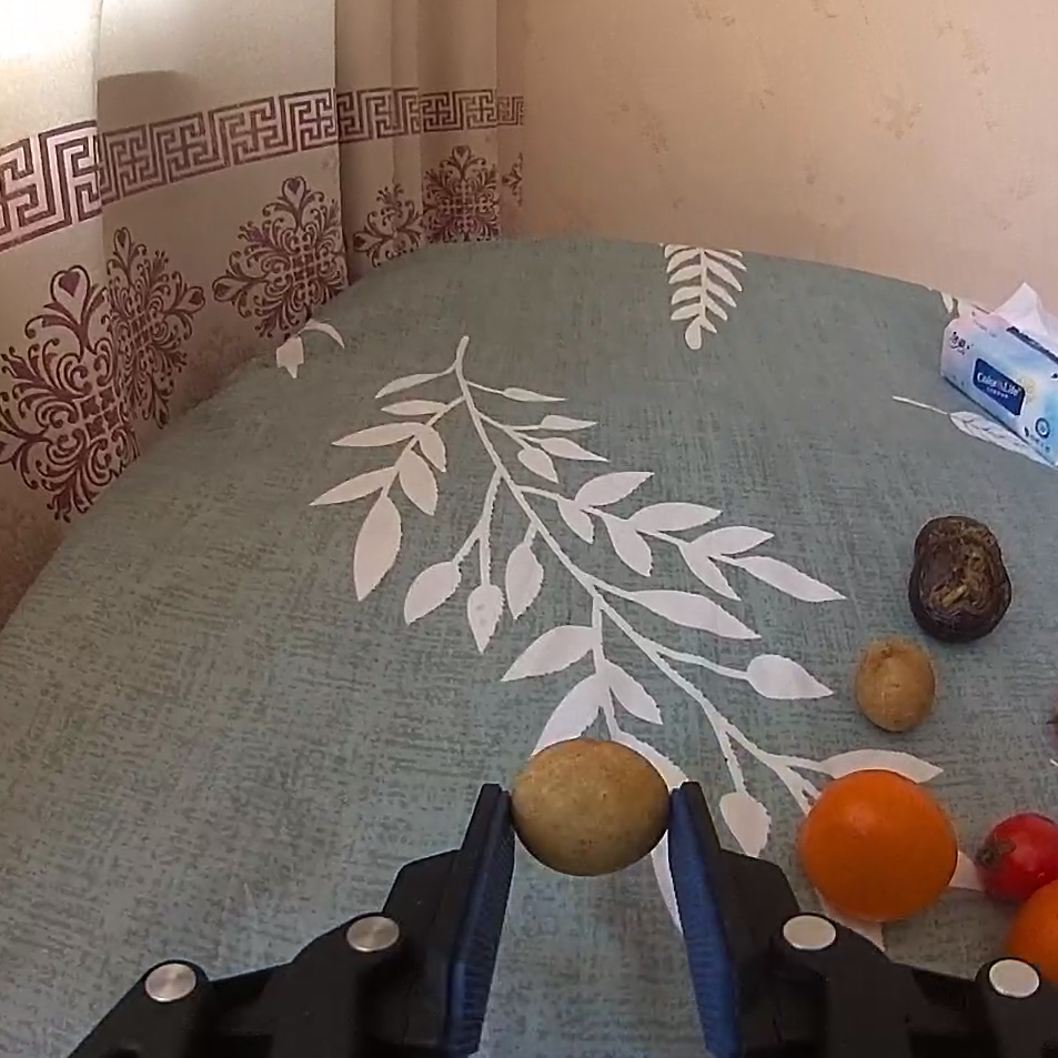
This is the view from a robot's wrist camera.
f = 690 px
Q1. From this photo, how wide is the small tan round fruit located at (587, 806)?
1) 1.5 cm 2) 2.7 cm
A1. 2

Q2. What's the distance to the tissue box from the camera position?
1) 33.7 cm 2) 73.6 cm
A2. 1

Q3. Ranking the small tan round fruit located at (587, 806) and the small red fruit located at (1026, 850) by distance from the camera, which comes out farther?
1) the small red fruit 2) the small tan round fruit
A3. 1

